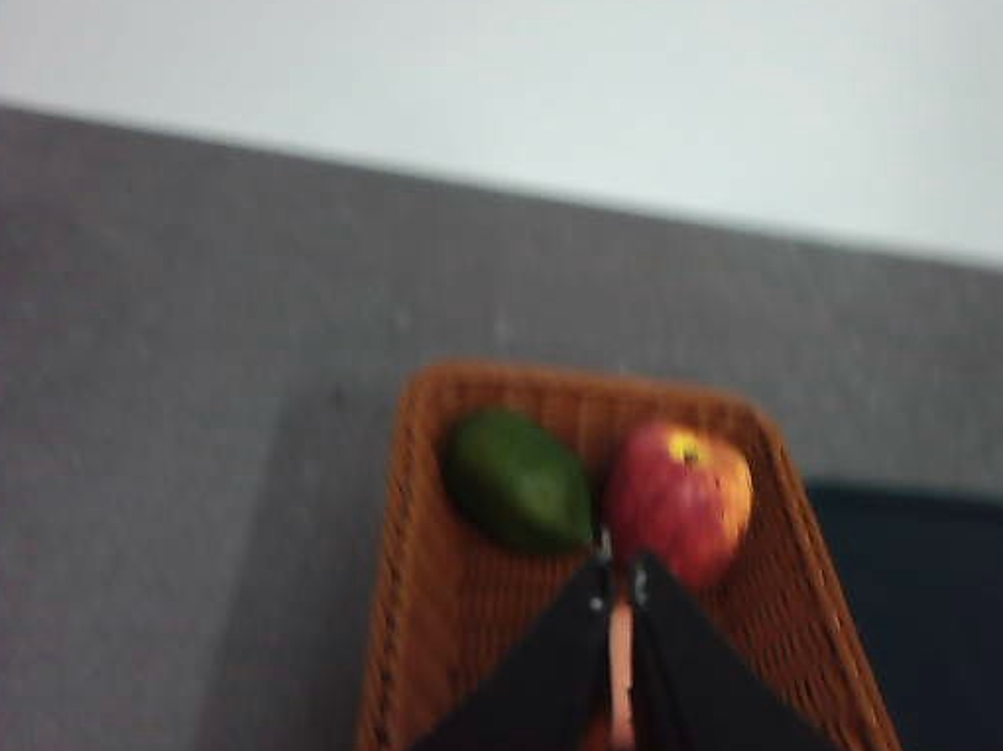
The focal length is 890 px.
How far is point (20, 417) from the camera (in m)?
0.44
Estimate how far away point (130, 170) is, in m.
0.62
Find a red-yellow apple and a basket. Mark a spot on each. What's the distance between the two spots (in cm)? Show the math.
Red-yellow apple: pixel (679, 482), depth: about 39.8 cm
Basket: pixel (457, 596), depth: about 40.6 cm
Gap across the image: about 11.3 cm
Depth gap = 40.6 - 39.8 = 0.8 cm
Straight-line distance = sqrt(gap across the image^2 + depth gap^2) = sqrt(11.3^2 + 0.8^2) = 11.3 cm
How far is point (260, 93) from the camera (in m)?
0.67
